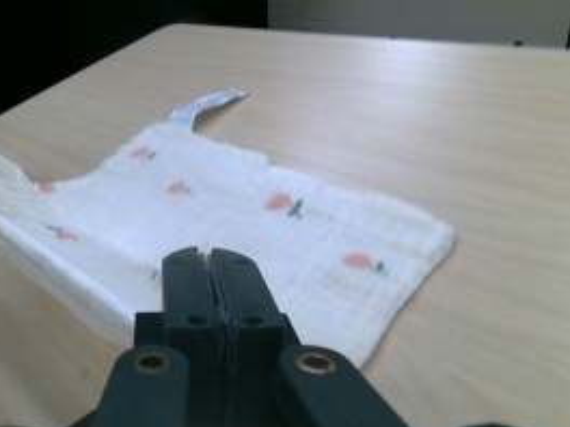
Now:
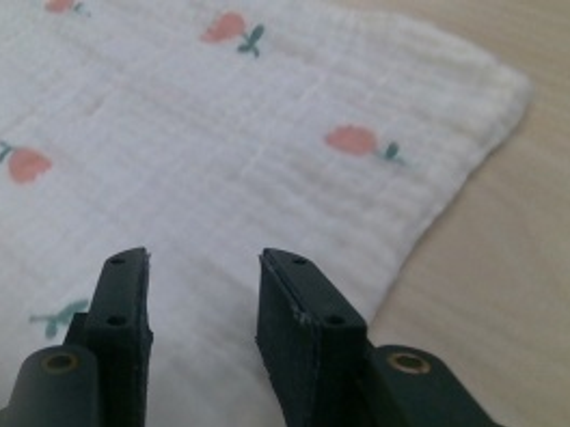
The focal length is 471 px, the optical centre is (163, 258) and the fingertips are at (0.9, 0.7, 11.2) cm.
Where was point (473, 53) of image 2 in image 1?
[421, 214]
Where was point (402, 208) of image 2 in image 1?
[387, 295]
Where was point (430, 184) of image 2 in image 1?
[402, 283]
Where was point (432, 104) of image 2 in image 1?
[402, 242]
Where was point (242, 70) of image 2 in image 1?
[292, 225]
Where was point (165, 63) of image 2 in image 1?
[245, 222]
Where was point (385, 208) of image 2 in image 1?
[377, 295]
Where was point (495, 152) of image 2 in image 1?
[438, 265]
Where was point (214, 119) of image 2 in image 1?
[278, 252]
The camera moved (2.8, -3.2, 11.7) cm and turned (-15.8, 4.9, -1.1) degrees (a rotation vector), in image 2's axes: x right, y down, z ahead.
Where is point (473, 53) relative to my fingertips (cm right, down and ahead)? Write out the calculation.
In image 1: (421, 214)
Lens distortion: small
Corrected for the turn = (421, 214) rotated by (15.8, -4.9, 1.1) degrees = (387, 86)
Shift in x = 387 - 473 = -86 px
Pixels from centre = 387 - 163 = 224 px
Depth = (focal length * move right - pixels from centre * move ahead) / shift = (471 * 2.8 - 224 * 11.7) / (-86) = (1318.8 - 2620.8) / (-86) = -1302 / (-86) = 15.1 cm
Right of the camera = (x - centre x) * depth / focal length = (473 - 163) * 15.1 / 471 = 9.9 cm
Down from the camera = (y - centre y) * depth / focal length = (53 - 258) * 15.1 / 471 = -6.6 cm
Offset = (right, down, depth) - fingertips = (9.9, -6.6, 15.1) - (0.9, 0.7, 11.2) = (9.0, -7.3, 3.9) cm
Would the fingertips close on that exact spot? no
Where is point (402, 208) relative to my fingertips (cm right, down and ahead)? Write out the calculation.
In image 1: (387, 295)
Lens distortion: small
Corrected for the turn = (387, 295) rotated by (15.8, -4.9, 1.1) degrees = (343, 169)
Shift in x = 343 - 402 = -59 px
Pixels from centre = 343 - 163 = 180 px
Depth = (focal length * move right - pixels from centre * move ahead) / shift = (471 * 2.8 - 180 * 11.7) / (-59) = (1318.8 - 2106) / (-59) = -787.2 / (-59) = 13.3 cm
Right of the camera = (x - centre x) * depth / focal length = (402 - 163) * 13.3 / 471 = 6.7 cm
Down from the camera = (y - centre y) * depth / focal length = (208 - 258) * 13.3 / 471 = -1.4 cm
Offset = (right, down, depth) - fingertips = (6.7, -1.4, 13.3) - (0.9, 0.7, 11.2) = (5.8, -2.1, 2.1) cm
Would the fingertips close on that exact spot? no
